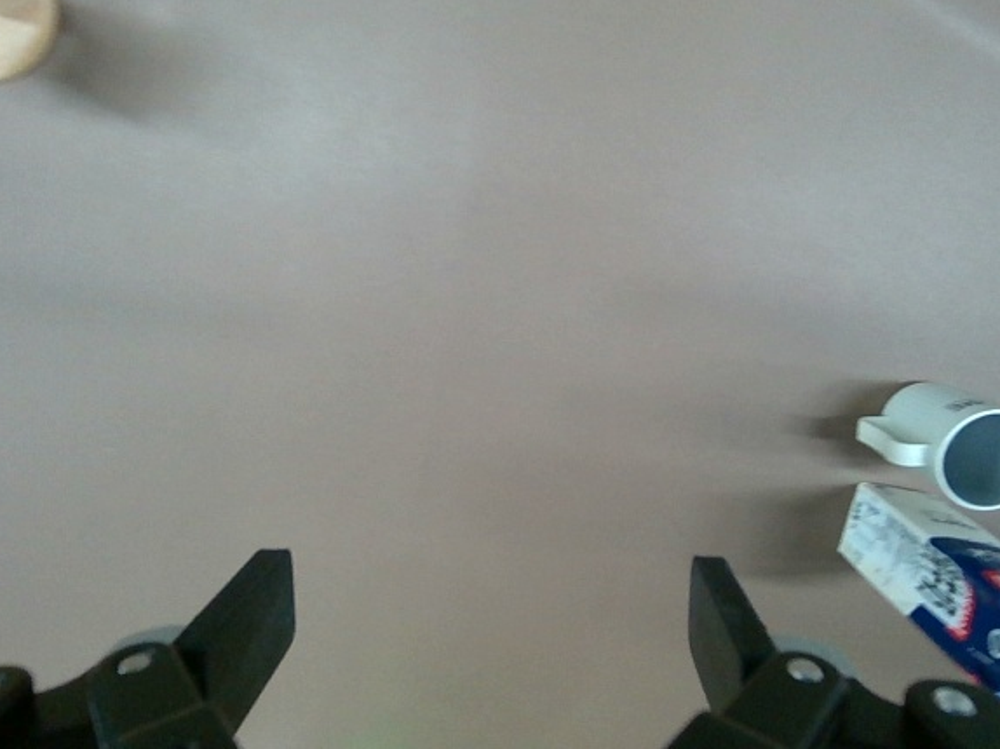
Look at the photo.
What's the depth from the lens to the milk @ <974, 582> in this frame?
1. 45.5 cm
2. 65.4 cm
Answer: 1
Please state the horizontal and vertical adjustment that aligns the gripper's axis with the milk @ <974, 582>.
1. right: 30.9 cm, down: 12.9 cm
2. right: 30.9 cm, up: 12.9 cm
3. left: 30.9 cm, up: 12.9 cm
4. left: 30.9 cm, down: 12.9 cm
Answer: 1
